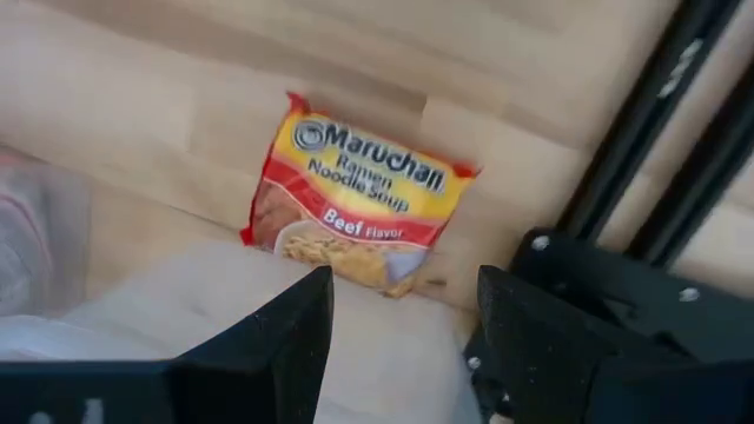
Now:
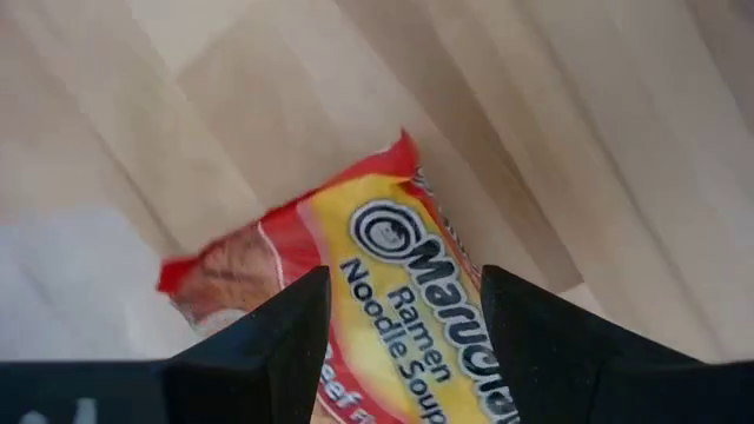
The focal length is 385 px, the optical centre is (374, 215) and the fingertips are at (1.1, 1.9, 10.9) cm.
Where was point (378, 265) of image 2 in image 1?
[321, 154]
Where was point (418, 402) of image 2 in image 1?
[389, 204]
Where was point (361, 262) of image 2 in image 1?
[314, 159]
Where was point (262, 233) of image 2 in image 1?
[267, 180]
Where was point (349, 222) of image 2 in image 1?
[293, 143]
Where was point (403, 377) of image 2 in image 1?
[373, 198]
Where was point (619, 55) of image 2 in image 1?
out of view
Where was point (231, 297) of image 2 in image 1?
[277, 221]
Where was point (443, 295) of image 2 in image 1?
[355, 144]
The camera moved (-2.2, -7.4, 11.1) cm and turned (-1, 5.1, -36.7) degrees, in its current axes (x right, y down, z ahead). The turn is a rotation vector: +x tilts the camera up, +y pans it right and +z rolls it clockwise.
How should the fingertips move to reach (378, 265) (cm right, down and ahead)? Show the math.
Same point in image 1: (321, 154)
Lens distortion: small
Without the rotation = (321, 154) rotated by (1, -5.1, 36.7) degrees = (338, 116)
Shift in y = 116 - 265 = -149 px
Pixels from centre = 116 - 215 = -99 px
Depth = (focal length * move down - pixels from centre * move ahead) / shift = (385 * (-7.4) - (-99) * 11.1) / (-149) = (-2849 - (-1098.9)) / (-149) = -1750.1 / (-149) = 11.7 cm
Right of the camera = (x - centre x) * depth / focal length = (378 - 374) * 11.7 / 385 = 0.1 cm
Down from the camera = (y - centre y) * depth / focal length = (265 - 215) * 11.7 / 385 = 1.5 cm
Offset = (right, down, depth) - fingertips = (0.1, 1.5, 11.7) - (1.1, 1.9, 10.9) = (-1.0, -0.4, 0.8) cm
If I closed now, would that point be between the fingertips? maybe
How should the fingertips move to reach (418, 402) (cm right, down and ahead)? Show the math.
Same point in image 1: (389, 204)
Lens distortion: small
Without the rotation = (389, 204) rotated by (1, -5.1, 36.7) degrees = (363, 198)
Shift in y = 198 - 402 = -204 px
Pixels from centre = 198 - 215 = -17 px
Depth = (focal length * move down - pixels from centre * move ahead) / shift = (385 * (-7.4) - (-17) * 11.1) / (-204) = (-2849 - (-188.7)) / (-204) = -2660.3 / (-204) = 13.0 cm
Right of the camera = (x - centre x) * depth / focal length = (418 - 374) * 13.0 / 385 = 1.5 cm
Down from the camera = (y - centre y) * depth / focal length = (402 - 215) * 13.0 / 385 = 6.3 cm
Offset = (right, down, depth) - fingertips = (1.5, 6.3, 13.0) - (1.1, 1.9, 10.9) = (0.4, 4.4, 2.1) cm
If I closed now, would that point be between the fingertips? no
